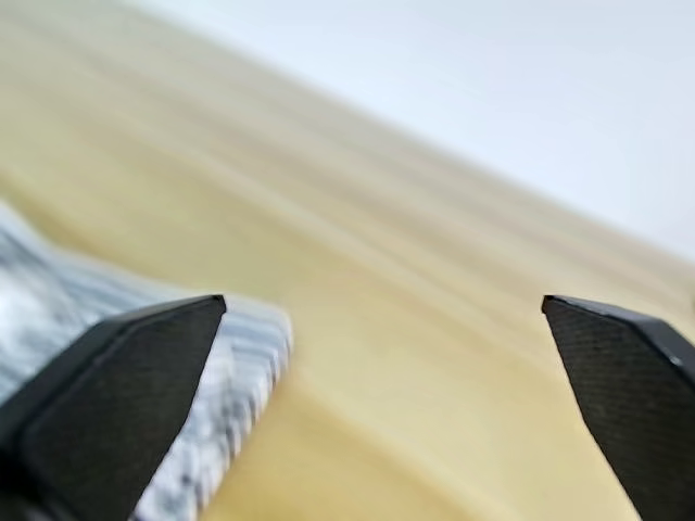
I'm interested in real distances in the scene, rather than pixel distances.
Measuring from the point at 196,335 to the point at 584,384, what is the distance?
0.09 metres

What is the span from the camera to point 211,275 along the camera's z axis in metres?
0.23

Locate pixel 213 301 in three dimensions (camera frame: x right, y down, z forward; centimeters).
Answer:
(-3.8, 0.6, 8.8)

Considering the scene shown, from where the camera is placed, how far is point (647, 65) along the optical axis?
43.1 centimetres

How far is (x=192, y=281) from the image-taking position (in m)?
0.22

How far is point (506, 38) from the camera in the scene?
1.564ft

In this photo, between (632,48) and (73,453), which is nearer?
(73,453)

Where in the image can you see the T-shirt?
(255, 348)

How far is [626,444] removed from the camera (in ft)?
0.21

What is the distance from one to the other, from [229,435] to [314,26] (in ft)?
2.09

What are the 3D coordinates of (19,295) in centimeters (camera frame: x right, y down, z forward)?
(-17.8, 0.8, 17.3)

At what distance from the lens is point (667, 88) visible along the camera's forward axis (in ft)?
1.41

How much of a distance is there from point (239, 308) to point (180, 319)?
142mm

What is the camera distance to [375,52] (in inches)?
21.29

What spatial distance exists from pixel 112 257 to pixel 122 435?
19.9cm

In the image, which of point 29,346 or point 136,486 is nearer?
point 136,486

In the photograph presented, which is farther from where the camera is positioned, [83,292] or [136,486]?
[83,292]

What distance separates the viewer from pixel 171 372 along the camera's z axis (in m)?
0.07
